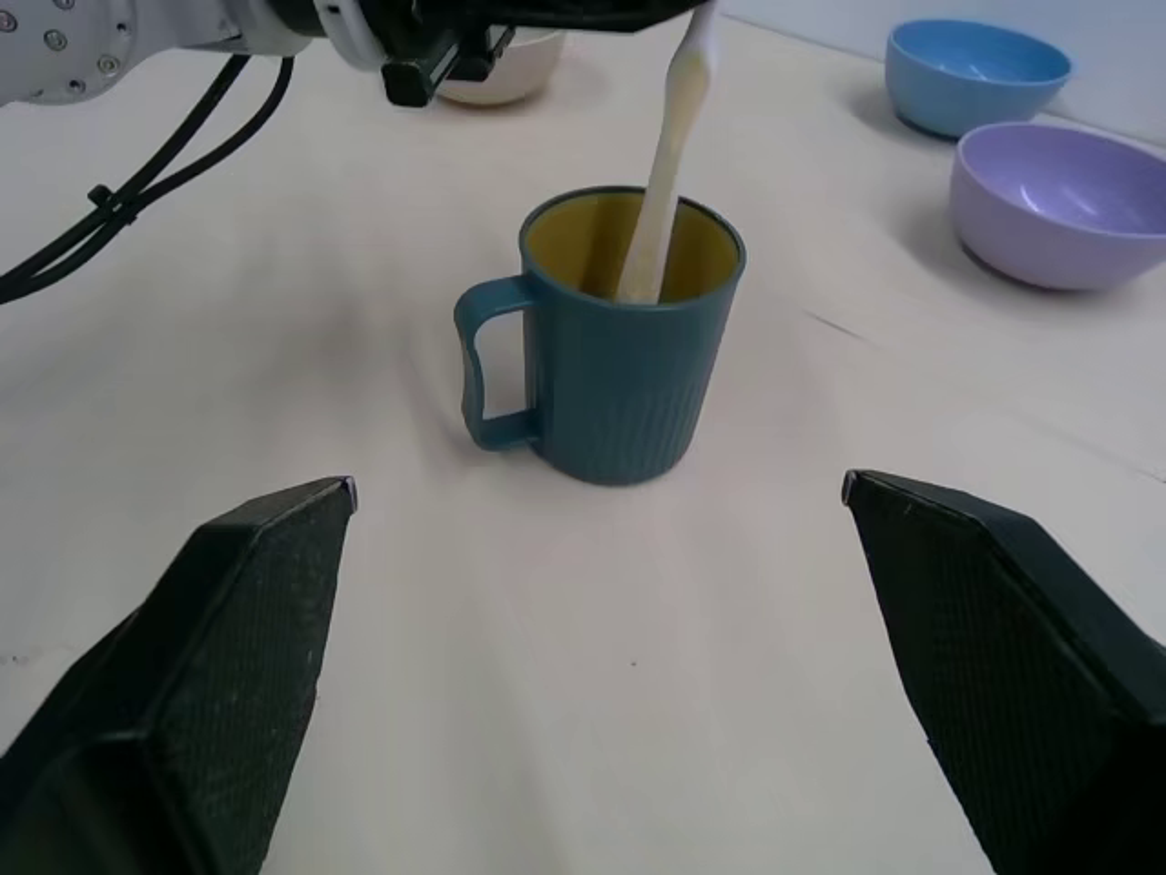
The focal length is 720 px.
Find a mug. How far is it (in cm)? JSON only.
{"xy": [616, 372], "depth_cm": 24.2}
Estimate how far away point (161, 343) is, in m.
0.329
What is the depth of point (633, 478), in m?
0.281
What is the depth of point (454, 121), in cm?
50.0
